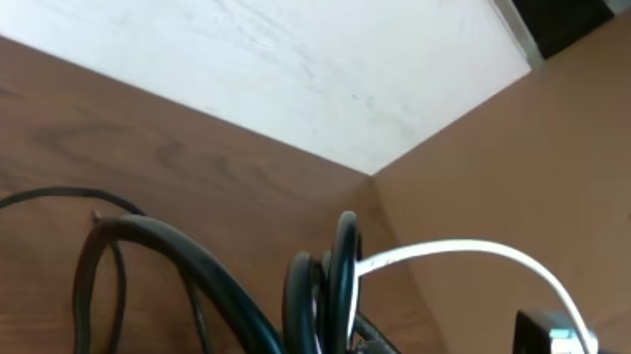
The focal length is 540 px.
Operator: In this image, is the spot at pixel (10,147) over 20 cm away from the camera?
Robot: yes
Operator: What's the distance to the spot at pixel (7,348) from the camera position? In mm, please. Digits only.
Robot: 347
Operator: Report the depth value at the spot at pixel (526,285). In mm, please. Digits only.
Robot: 873
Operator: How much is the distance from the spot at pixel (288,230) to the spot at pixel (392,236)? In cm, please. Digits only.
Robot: 33.6
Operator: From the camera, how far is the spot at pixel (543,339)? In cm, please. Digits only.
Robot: 25.3
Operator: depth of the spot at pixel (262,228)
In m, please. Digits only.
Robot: 0.663
